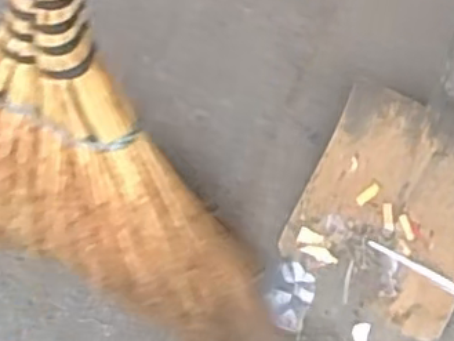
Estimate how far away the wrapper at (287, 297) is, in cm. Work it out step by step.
Endpoints: (291, 259), (291, 335)
Physical span ≈ 8.8 cm
Apparent span = 335 - 259 = 76 px
Focal length ≈ 790 px
Distance from the camera = focal length · physical span / apparent span = 790 · 8.8 / 76 = 91.5 cm
